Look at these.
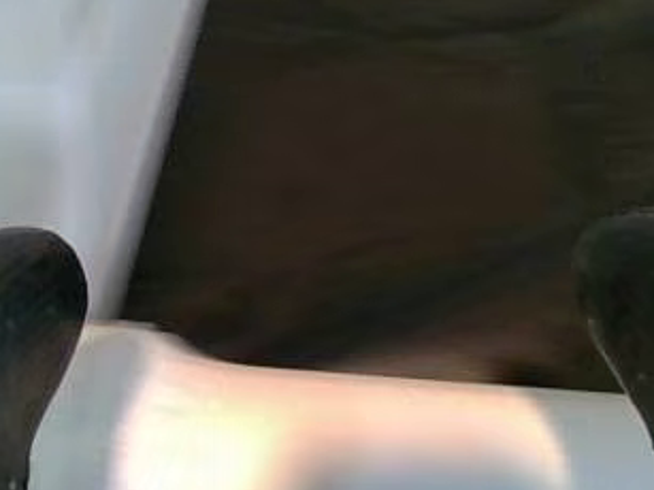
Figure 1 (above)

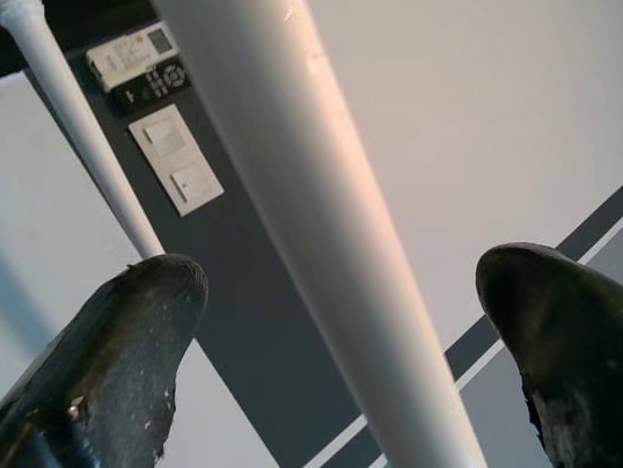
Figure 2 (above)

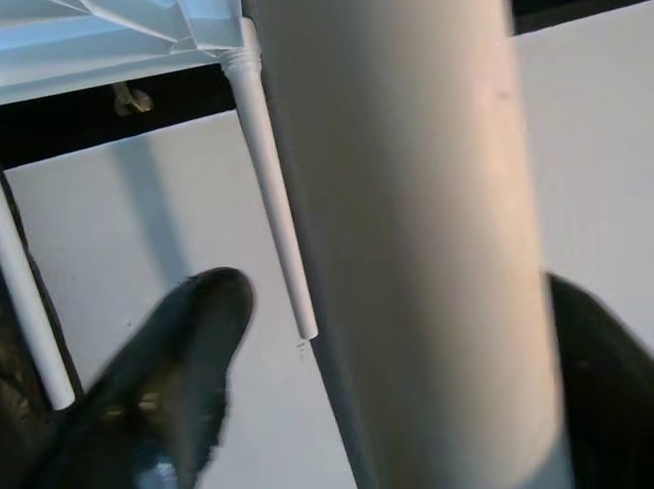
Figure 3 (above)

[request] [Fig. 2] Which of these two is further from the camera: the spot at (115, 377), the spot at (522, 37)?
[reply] spot at (522, 37)
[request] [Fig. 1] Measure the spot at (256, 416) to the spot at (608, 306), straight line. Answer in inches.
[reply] 2
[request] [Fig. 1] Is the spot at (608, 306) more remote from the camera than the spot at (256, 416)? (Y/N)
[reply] N
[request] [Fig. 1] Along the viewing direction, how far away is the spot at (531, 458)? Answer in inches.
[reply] 5
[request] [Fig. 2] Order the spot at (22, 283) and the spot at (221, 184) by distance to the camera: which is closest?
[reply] spot at (22, 283)
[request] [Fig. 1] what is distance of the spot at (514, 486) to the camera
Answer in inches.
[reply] 5
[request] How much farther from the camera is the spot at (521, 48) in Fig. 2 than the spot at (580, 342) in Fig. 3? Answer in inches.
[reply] 30
